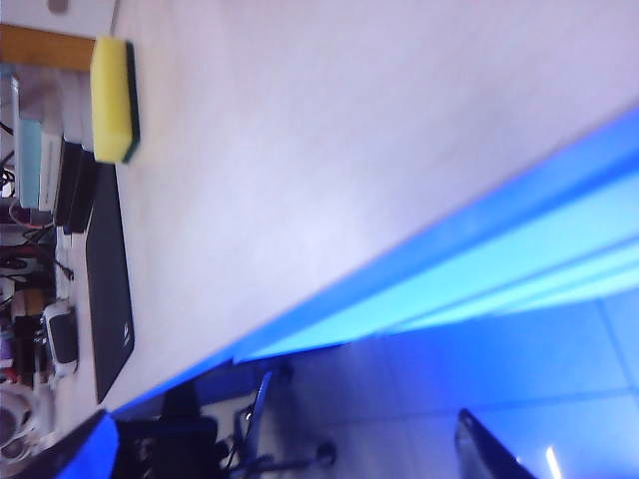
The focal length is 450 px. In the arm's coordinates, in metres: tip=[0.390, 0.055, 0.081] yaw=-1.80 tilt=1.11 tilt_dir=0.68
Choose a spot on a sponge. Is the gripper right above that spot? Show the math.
Sponge: at (114, 95)
Spot straight below the gripper: (454, 383)
Error right in the image ≈ -0.387 m
Error up in the image ≈ 0.179 m
Image right, in the arm's axes = (cos(yaw), sin(yaw)) = (cos(-1.80), sin(-1.80)) = (-0.227, -0.974)
Image up, in the arm's axes = (-sin(yaw), cos(yaw)) = (0.974, -0.227)
Move = error right × image right + error up × image up = -0.387 × (-0.227, -0.974) + 0.179 × (0.974, -0.227) = (0.262, 0.336) m
Goal = tip + move = (0.390, 0.055) + (0.262, 0.336) = (0.652, 0.391) m
Length of the move = √(0.262² + 0.336²) = 0.426 m
Lined up (within 0.02 m)? 0.426 ≥ 0.02, so no
